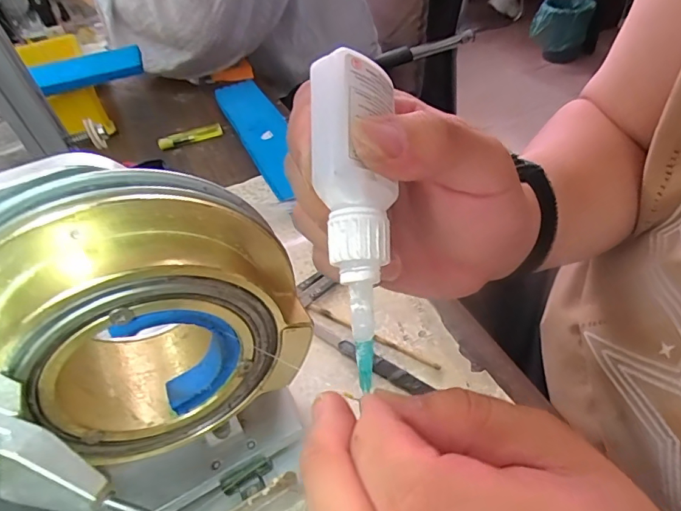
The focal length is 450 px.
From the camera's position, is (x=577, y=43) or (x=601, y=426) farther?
(x=577, y=43)

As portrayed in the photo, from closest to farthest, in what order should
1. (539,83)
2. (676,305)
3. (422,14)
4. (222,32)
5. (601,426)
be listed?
(676,305)
(601,426)
(222,32)
(422,14)
(539,83)

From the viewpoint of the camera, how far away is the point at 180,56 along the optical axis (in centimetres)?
62.9

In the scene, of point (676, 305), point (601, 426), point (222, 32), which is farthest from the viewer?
point (222, 32)

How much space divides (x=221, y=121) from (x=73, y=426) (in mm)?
495

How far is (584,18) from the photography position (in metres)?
1.945

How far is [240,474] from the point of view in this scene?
0.256m

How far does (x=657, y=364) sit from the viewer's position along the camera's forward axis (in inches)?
10.37

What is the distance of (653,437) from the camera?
257 millimetres

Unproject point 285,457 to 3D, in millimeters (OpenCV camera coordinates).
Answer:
(-31, 118, 270)

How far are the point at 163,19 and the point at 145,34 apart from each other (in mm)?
62

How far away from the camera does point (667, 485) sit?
250mm

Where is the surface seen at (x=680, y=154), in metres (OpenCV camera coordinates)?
(0.207, -0.062, 0.259)

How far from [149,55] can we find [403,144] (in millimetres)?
632

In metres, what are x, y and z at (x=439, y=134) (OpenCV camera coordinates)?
(0.034, -0.042, 0.153)

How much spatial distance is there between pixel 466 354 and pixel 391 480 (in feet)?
0.752

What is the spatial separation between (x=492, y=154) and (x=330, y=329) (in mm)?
221

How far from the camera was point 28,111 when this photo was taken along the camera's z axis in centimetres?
28.6

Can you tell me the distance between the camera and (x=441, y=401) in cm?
14.7

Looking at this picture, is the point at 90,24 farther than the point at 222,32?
Yes

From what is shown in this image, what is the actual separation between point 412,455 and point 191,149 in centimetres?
52.9

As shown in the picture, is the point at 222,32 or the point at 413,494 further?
the point at 222,32

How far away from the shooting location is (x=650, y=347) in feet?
0.901
